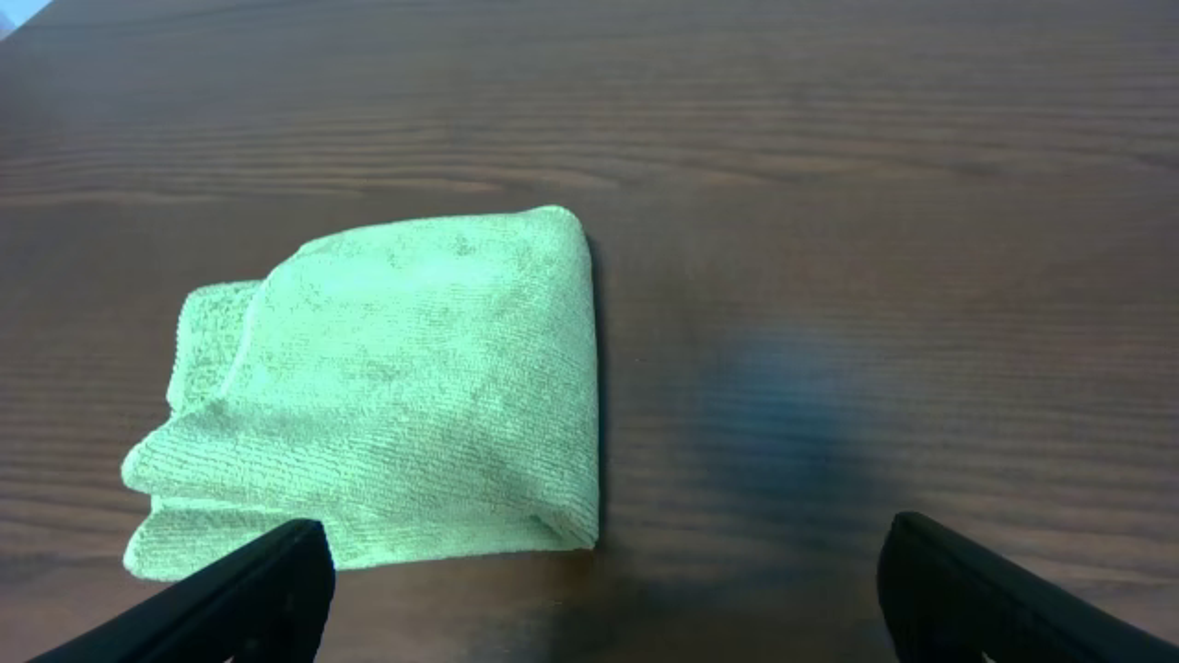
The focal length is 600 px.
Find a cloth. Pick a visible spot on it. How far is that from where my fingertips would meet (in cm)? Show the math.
Where the fingertips would meet: at (588, 544), depth ≈ 9.5 cm
Cloth: at (382, 389), depth ≈ 19.7 cm
Ahead = object depth − fingertip depth = 19.7 − 9.5 = 10.2 cm
Right of the fingertips ≈ -6.9 cm
Down from the fingertips ≈ -1.5 cm
Straight-line distance = √(ahead² + right² + down²) = √(10.2² + (-6.9)² + (-1.5)²) = 12.4 cm
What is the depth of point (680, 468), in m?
0.21
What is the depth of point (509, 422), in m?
0.19
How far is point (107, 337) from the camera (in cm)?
27.7
